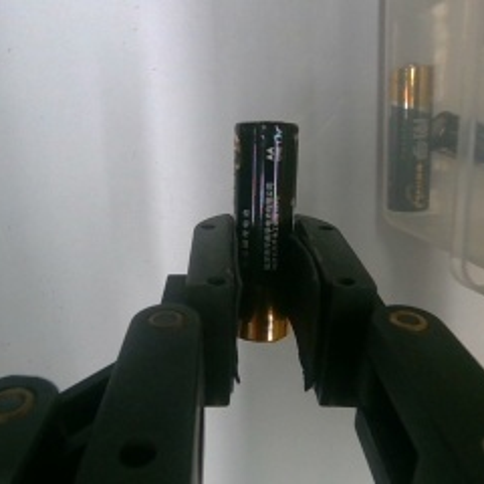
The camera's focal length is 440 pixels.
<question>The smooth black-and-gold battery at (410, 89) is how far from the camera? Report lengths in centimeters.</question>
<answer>Roughly 14.4 centimeters.</answer>
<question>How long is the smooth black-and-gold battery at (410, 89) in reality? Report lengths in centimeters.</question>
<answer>It comes to about 4.8 centimeters.</answer>
